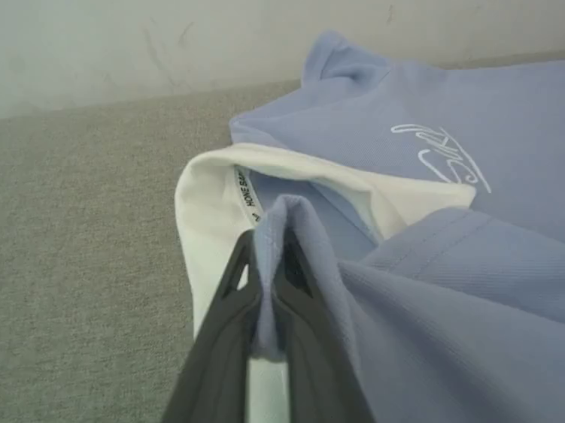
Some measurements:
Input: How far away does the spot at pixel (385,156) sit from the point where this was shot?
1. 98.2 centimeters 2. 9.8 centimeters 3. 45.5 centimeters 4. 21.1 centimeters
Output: 4
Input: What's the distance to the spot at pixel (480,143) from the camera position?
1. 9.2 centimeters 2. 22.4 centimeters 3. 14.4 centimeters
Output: 2
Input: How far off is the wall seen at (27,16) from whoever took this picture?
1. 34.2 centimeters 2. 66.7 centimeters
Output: 1
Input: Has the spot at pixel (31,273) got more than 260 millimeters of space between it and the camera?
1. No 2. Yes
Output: 1
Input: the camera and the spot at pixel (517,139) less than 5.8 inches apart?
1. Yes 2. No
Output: 2
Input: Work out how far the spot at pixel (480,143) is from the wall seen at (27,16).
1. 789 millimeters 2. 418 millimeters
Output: 2
